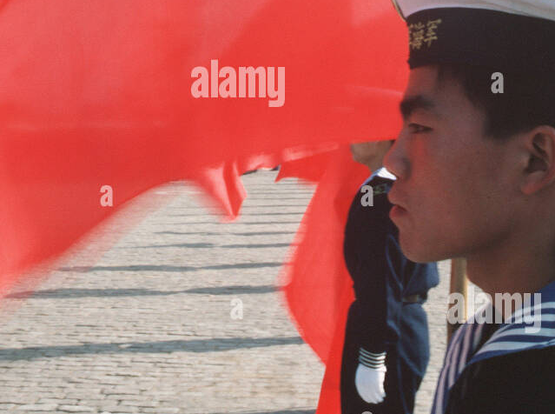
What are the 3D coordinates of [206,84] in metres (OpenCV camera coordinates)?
(-0.21, -0.36, 2.63)

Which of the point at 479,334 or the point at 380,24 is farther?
the point at 380,24

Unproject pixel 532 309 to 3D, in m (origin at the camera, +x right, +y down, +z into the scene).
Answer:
(0.40, 0.16, 1.47)

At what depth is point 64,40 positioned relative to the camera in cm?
248

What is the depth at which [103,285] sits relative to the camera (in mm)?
10415

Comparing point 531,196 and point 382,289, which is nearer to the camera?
point 531,196

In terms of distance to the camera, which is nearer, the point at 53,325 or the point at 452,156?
the point at 452,156

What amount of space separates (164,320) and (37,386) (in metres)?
2.23

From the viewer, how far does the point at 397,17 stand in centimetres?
268

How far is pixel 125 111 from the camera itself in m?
2.54

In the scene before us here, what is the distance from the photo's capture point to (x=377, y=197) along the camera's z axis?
382cm

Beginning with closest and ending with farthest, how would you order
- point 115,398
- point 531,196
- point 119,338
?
point 531,196 → point 115,398 → point 119,338

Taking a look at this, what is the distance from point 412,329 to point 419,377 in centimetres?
29

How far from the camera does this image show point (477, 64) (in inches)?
63.2

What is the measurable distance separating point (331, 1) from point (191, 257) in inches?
394

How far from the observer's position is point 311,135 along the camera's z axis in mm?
2686

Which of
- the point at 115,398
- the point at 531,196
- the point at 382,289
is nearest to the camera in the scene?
the point at 531,196

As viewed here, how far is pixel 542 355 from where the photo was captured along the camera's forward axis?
1.37 m

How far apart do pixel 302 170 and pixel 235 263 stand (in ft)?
28.7

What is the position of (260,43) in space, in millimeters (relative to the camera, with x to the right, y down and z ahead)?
(-48, -485, 2655)

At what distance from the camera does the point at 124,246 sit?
1346 centimetres

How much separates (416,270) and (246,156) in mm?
1788

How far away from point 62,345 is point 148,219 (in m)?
8.92
